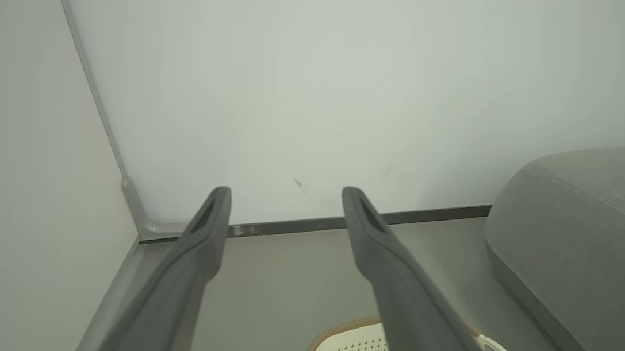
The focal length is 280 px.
Is it the seat at column 580, row 232 or point column 525, row 194 that's farther from the camera?
point column 525, row 194
Distance of the seat at column 580, row 232 relative to point column 78, row 258? (in inches) Digits only.
38.1
So how far away from us is point column 78, row 258 in this picture? (in inches) Digits only.
22.1
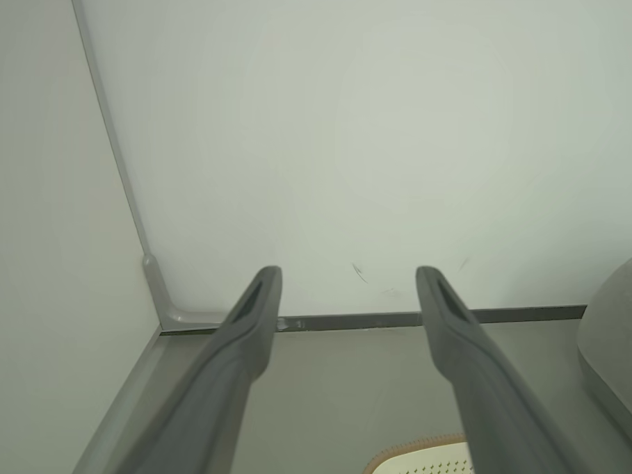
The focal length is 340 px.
Is it point column 19, row 260 or point column 96, row 468 that's farther from the camera?
point column 96, row 468
Distance of point column 19, row 260 relative to point column 469, row 7? (in inches) Digits only.
33.2
So how far away from us is point column 51, row 130 in this picture? (in inches) Digits only.
22.4
